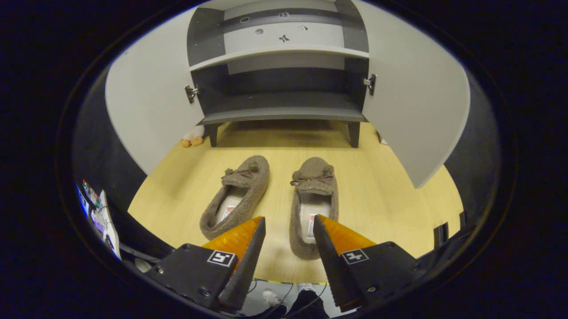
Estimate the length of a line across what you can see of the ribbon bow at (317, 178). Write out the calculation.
Actual span ≈ 7.6 cm
Opposite edges: (290, 181), (333, 177)
Span in pixels = sqrt((333 - 290)^2 + (181 - 177)^2) = 43 px
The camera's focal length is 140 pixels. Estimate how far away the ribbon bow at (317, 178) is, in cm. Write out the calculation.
Depth = focal length * actual span / span in pixels = 140 * 7.6 / 43 = 24.7 cm
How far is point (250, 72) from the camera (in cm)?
46.9
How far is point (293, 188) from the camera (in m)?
0.309
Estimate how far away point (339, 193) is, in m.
0.289
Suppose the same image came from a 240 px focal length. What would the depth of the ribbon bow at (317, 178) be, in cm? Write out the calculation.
Depth = focal length * actual span / span in pixels = 240 * 7.6 / 43 = 42.4 cm
